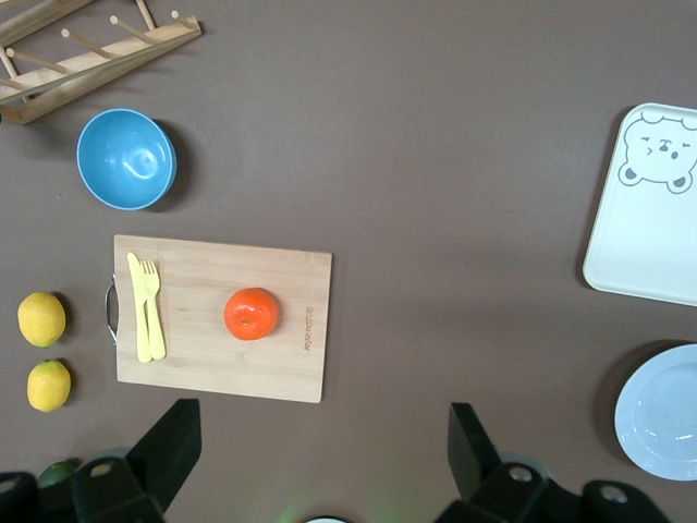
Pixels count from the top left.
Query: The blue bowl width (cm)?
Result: 13.4 cm
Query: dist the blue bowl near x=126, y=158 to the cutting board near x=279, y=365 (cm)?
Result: 37.8 cm
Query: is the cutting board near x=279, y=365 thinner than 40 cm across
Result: yes
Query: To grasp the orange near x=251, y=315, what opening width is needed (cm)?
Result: 7.5 cm
